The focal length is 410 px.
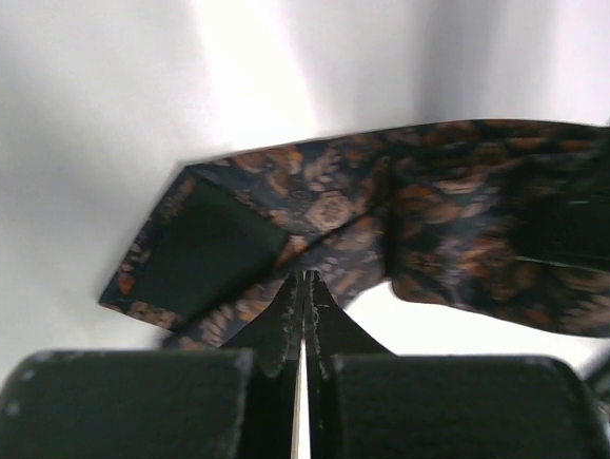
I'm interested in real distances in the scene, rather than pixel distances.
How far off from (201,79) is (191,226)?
47mm

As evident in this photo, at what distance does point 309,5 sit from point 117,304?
0.118 metres

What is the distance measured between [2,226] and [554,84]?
243 millimetres

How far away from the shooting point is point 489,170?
0.469ft

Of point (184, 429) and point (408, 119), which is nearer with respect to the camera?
point (184, 429)

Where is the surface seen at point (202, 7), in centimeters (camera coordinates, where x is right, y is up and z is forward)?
(-3.1, 6.7, 12.1)

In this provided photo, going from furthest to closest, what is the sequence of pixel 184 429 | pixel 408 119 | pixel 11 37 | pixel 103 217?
pixel 408 119, pixel 103 217, pixel 11 37, pixel 184 429

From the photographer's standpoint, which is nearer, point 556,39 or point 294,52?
point 294,52

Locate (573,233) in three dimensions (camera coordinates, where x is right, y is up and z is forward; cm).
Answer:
(8.5, -0.1, 12.3)

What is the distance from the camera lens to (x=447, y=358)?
0.103 ft

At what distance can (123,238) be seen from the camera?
0.131 metres

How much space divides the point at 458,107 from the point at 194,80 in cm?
11.6

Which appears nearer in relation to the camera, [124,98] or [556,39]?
[124,98]

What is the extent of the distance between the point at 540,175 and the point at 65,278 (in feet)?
0.527

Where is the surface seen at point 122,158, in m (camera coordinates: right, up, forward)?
(-0.056, 0.021, 0.124)

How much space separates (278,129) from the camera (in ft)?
0.468

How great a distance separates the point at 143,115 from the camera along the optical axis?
0.122 m

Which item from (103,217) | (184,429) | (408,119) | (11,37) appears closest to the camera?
(184,429)

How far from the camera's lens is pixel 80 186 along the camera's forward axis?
121mm

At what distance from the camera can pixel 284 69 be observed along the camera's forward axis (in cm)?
13.7

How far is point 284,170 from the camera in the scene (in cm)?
14.3

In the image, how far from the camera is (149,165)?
12.8cm

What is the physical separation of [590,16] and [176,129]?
0.213 meters
